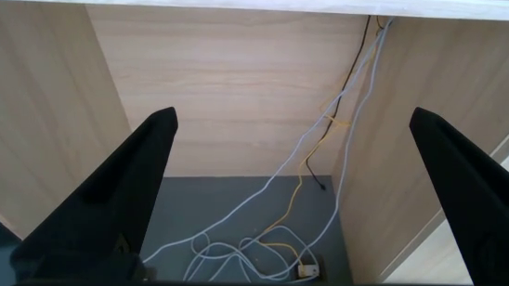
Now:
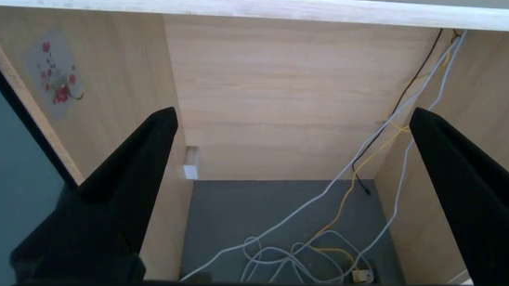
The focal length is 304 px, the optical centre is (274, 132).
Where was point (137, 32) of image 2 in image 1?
[40, 26]
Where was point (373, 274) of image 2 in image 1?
[319, 269]
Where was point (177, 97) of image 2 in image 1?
[118, 93]
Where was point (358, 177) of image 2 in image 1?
[312, 173]
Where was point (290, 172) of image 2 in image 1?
[244, 168]
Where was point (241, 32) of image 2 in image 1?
[166, 28]
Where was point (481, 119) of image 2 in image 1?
[400, 111]
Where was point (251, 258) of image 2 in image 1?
[197, 253]
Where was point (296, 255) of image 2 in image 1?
[243, 250]
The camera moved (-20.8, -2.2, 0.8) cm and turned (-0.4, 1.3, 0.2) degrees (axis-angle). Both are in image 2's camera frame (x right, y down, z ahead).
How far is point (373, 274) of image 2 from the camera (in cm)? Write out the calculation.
Match in image 1: (319, 269)
Lens distortion: small
With the camera's turn undone = (319, 269) rotated by (0.4, -1.3, -0.2) degrees = (312, 266)
Disparity in x = 312 - 373 = -61 px
Pixels from centre = 312 - 274 = 38 px
Depth = (focal length × move right - pixels from centre × move ahead) / disparity = (304 × (-20.8) - 38 × 0.8) / (-61) = (-6323.2 - 30.4) / (-61) = -6353.6 / (-61) = 104.2 cm
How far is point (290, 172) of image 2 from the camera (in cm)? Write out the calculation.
Match in image 1: (244, 168)
Lens distortion: small
With the camera's turn undone = (244, 168) rotated by (0.4, -1.3, -0.2) degrees = (237, 166)
Disparity in x = 237 - 290 = -53 px
Pixels from centre = 237 - 274 = -37 px
Depth = (focal length × move right - pixels from centre × move ahead) / disparity = (304 × (-20.8) - (-37) × 0.8) / (-53) = (-6323.2 - (-29.6)) / (-53) = -6293.6 / (-53) = 118.7 cm
